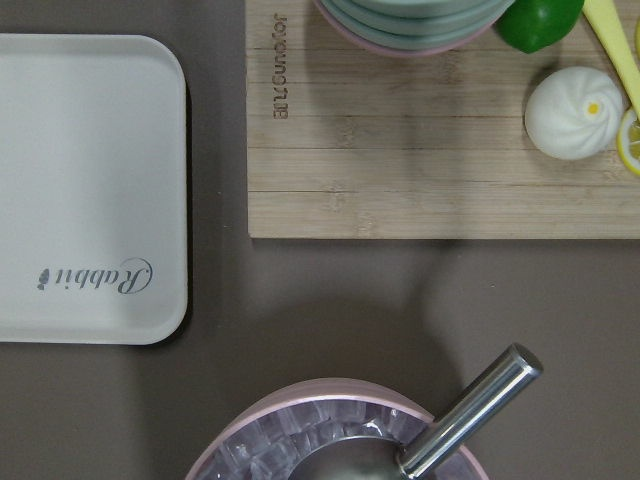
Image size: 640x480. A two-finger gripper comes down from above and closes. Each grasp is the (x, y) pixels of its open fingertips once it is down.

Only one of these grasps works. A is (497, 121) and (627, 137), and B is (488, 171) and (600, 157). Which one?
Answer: A

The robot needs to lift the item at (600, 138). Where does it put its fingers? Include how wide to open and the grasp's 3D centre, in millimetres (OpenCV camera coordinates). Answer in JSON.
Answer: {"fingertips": [[506, 109], [622, 123]], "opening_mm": 80, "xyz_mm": [165, -83, 313]}

